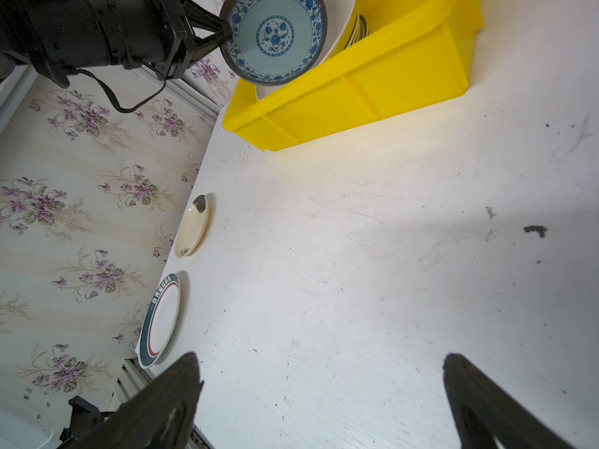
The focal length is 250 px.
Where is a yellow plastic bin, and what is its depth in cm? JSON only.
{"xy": [403, 70], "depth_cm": 22.9}
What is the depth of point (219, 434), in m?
0.318
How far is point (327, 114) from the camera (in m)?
0.320
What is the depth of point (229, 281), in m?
0.425
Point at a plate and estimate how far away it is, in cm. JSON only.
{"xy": [161, 317], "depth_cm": 56.5}
